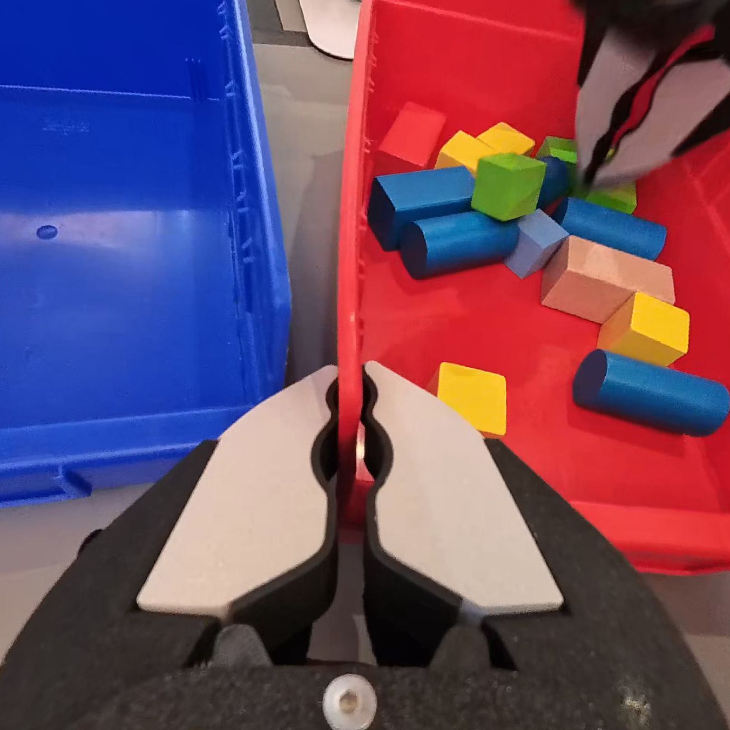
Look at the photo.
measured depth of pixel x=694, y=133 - 21.5 centimeters.
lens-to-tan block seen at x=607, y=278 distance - 23.5 centimeters.
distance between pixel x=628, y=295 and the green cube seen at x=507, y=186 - 8.6 centimeters.
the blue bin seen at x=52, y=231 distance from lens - 23.2 centimeters.
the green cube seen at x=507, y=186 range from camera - 23.3 centimeters.
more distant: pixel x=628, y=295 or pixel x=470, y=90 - Pixel x=470, y=90.
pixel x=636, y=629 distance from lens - 5.8 centimeters.
